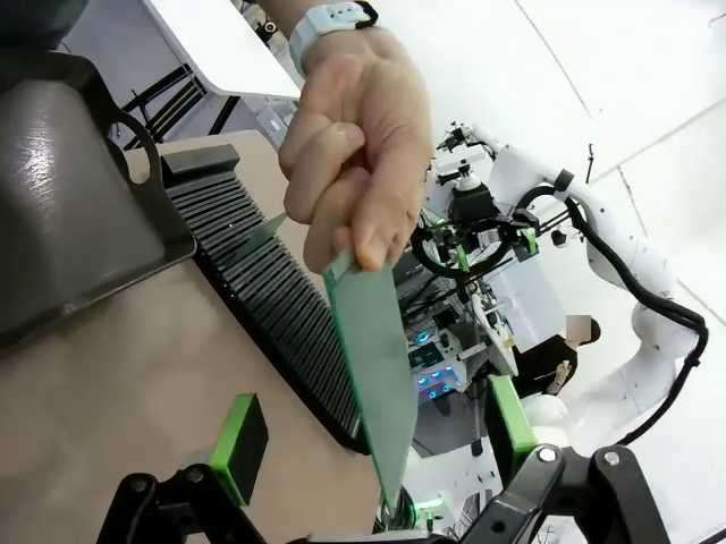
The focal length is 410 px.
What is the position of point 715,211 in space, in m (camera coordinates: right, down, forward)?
(3.921, -0.744, 3.324)

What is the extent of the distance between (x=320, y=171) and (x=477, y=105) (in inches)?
150.37

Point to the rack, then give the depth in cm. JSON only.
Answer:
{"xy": [261, 294], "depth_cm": 53.5}

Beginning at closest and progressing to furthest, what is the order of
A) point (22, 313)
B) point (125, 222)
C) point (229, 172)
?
1. point (22, 313)
2. point (125, 222)
3. point (229, 172)

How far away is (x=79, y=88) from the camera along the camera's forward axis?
359mm

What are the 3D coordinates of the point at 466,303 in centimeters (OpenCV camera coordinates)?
(62.3, 15.1, 242.2)

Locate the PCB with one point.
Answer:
(368, 340)

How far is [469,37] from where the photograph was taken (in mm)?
3236

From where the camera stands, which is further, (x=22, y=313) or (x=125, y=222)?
(x=125, y=222)

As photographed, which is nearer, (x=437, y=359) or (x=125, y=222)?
(x=125, y=222)

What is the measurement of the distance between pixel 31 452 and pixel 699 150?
4.977m

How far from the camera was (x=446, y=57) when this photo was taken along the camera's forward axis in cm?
335.5

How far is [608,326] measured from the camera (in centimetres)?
358.6

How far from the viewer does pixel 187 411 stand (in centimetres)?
36.6

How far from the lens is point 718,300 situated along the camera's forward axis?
2.633m

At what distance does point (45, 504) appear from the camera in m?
0.198

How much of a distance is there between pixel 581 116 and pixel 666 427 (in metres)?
2.843

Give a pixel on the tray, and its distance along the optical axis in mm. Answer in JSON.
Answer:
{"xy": [68, 204], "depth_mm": 316}

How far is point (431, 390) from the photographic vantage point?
2.801m

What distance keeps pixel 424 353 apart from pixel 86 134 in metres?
2.575
